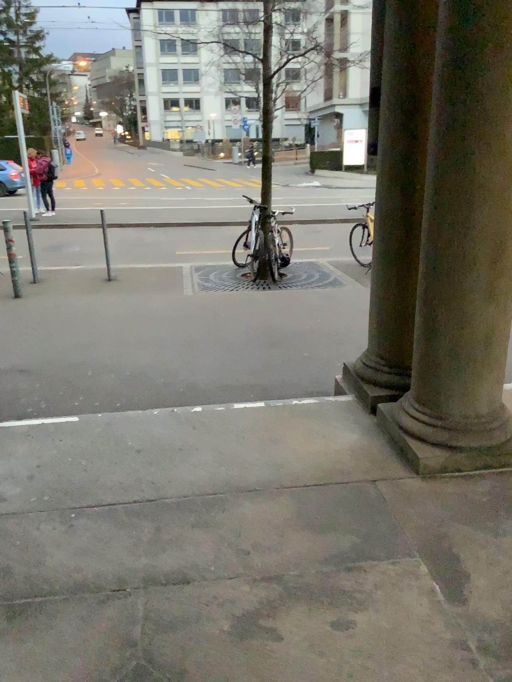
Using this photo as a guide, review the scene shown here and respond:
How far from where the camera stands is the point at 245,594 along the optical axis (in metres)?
1.90

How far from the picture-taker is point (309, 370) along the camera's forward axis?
4.43m

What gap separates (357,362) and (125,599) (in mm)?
1951

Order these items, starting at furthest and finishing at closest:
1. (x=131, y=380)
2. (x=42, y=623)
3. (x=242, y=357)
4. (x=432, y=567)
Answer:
1. (x=242, y=357)
2. (x=131, y=380)
3. (x=432, y=567)
4. (x=42, y=623)

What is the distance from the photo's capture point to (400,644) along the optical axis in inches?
66.9

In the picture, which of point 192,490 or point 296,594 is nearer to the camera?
point 296,594

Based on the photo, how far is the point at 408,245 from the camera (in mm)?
3107

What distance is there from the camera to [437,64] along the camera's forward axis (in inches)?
90.1

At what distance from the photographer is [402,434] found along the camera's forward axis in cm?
270

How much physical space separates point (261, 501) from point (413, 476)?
28.0 inches

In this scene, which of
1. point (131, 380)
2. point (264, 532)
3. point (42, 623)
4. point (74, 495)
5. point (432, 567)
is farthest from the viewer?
point (131, 380)

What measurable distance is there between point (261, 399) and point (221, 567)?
1.99 meters

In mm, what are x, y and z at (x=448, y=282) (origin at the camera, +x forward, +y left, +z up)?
(2479, -846, 224)

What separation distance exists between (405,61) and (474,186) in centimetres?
92

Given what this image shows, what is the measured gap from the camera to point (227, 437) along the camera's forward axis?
2.99 m

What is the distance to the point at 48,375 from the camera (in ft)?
14.1

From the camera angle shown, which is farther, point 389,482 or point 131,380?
point 131,380

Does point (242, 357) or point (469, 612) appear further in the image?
point (242, 357)

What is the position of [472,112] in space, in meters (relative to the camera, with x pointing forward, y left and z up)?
(2.25, -0.86, 0.88)

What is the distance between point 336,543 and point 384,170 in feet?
6.27

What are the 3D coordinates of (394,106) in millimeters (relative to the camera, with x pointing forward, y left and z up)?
(2893, -715, 1161)

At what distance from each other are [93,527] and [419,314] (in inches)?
66.0

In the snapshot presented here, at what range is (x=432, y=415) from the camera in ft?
8.82
